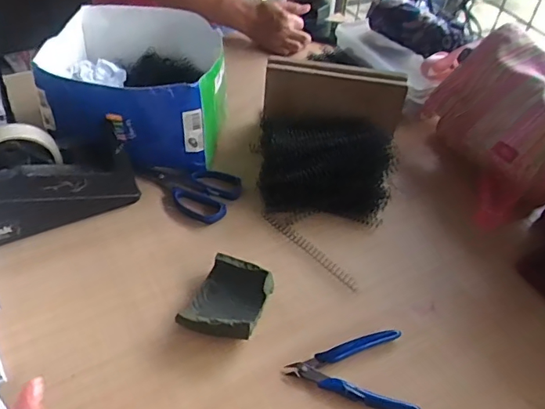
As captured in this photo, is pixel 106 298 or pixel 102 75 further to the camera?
pixel 102 75

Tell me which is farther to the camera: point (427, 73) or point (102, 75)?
point (427, 73)

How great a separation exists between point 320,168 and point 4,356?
411 mm

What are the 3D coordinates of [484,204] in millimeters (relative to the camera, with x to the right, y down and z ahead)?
(289, 1, 667)

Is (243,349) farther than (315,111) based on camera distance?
No

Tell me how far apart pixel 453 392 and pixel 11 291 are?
0.480 metres

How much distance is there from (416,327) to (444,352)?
3.7 centimetres

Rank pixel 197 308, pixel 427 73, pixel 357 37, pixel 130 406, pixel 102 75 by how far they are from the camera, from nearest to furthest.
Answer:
pixel 130 406
pixel 197 308
pixel 102 75
pixel 427 73
pixel 357 37

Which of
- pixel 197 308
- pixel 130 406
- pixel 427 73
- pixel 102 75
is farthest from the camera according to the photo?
pixel 427 73

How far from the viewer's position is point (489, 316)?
1.805 ft

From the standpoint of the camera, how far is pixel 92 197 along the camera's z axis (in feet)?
1.915

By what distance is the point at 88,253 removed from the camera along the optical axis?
583 mm

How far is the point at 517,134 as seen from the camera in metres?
0.608

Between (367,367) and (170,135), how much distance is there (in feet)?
1.200

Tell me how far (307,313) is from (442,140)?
394mm

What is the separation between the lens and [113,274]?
0.557 metres

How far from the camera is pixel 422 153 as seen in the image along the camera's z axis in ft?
2.510

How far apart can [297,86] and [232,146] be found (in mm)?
130

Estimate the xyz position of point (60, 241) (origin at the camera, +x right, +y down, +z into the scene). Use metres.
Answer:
(-0.258, 0.045, 0.595)

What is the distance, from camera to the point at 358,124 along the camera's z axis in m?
0.623

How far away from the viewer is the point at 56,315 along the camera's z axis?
51.7 centimetres

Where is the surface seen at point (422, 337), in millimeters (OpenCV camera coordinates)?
(162, 143, 526)

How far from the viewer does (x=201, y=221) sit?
1.998 feet
